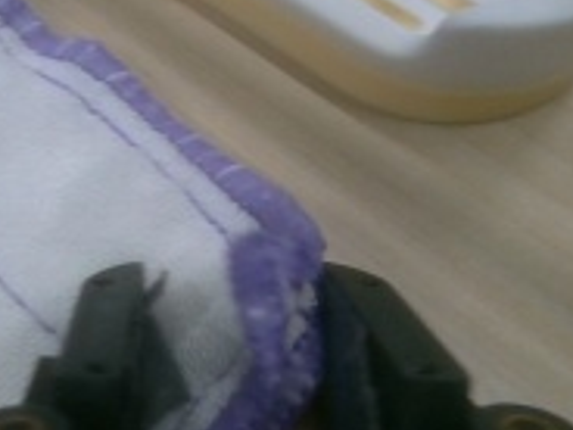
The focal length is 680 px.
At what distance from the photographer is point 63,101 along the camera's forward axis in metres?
0.10

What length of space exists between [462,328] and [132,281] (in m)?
0.06

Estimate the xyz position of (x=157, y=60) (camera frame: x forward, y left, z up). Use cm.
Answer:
(13.6, 2.6, 3.1)

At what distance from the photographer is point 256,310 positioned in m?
0.09

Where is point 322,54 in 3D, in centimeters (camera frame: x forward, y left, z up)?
(13.1, -0.6, 2.9)

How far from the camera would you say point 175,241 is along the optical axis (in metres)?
0.09

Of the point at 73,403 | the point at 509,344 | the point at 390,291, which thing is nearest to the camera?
the point at 73,403

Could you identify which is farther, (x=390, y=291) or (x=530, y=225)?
(x=530, y=225)

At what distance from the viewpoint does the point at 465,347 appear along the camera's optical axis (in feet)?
0.39

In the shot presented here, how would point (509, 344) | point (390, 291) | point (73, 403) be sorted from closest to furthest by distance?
point (73, 403), point (390, 291), point (509, 344)

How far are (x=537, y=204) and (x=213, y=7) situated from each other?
0.07 meters

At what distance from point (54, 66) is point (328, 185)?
5.3 centimetres

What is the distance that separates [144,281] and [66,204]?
1.8 centimetres

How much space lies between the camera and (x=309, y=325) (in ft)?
0.30

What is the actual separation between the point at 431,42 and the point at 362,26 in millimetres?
12

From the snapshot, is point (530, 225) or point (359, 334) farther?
point (530, 225)

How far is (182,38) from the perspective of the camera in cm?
13.9

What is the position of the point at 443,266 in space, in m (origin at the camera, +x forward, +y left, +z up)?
(0.124, -0.027, -0.009)

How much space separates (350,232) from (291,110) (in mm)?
27

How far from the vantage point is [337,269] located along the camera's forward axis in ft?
0.31

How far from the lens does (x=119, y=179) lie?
97 millimetres

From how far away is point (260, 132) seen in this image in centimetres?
13.2

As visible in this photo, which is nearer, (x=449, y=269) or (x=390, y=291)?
(x=390, y=291)
